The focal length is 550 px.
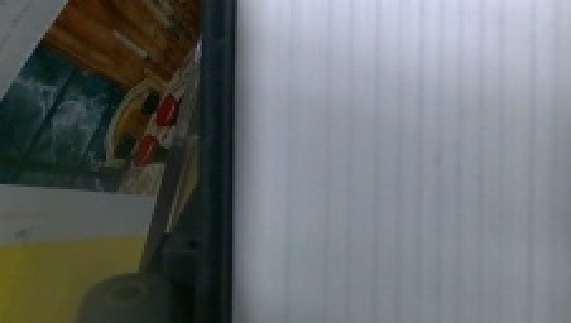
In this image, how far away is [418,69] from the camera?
56 mm

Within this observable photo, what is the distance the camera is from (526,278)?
56 mm

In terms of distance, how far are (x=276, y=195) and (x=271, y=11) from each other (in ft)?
0.063

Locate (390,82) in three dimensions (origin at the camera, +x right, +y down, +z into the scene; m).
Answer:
(0.011, -0.008, 0.057)

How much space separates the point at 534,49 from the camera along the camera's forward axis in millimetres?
55

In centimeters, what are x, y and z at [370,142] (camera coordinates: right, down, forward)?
(0.9, -0.2, 5.7)

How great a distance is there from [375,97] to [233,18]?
0.055ft

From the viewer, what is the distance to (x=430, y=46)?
56 mm

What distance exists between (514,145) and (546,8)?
0.014 meters

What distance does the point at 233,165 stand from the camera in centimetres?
5.8

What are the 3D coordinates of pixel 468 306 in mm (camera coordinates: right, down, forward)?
(19, 15, 57)

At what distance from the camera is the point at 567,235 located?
0.183 feet

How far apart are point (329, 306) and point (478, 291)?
1.6cm

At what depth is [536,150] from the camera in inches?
2.19

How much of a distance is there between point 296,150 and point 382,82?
11 millimetres

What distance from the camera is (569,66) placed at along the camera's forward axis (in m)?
0.055

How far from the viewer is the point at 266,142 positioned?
0.189 feet
